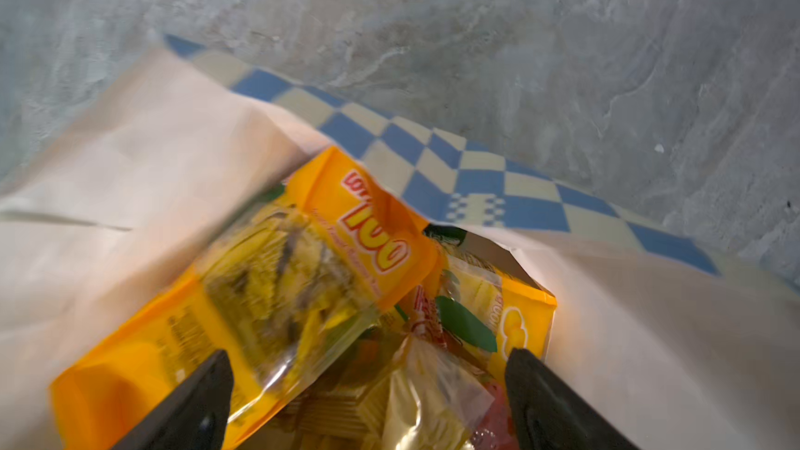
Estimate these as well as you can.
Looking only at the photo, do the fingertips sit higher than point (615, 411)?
Yes.
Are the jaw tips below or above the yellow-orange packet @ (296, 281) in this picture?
Below.
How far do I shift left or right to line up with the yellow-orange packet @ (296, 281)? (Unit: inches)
Left: 1.0 inches.
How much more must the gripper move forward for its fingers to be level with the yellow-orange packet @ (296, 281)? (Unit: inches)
About 1.3 inches.
